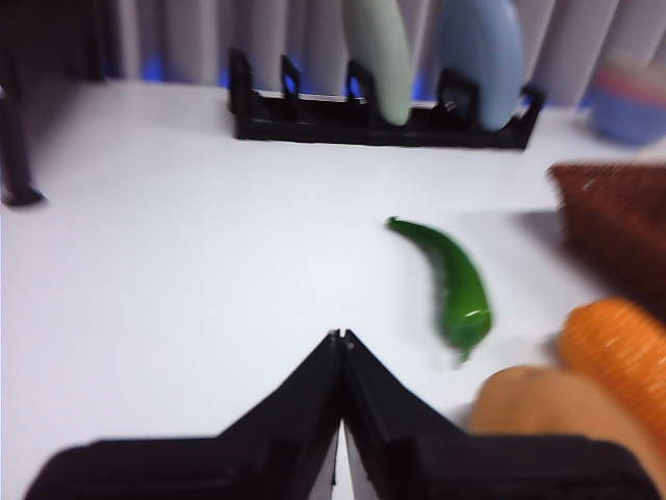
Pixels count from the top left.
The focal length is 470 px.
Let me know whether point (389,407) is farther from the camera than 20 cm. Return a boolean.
false

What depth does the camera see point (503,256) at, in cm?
~42.0 cm

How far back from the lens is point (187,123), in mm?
~582 mm

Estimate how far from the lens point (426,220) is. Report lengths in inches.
~18.0 in

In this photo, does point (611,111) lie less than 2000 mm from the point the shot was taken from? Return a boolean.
true

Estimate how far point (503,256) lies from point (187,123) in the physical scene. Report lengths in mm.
~403 mm

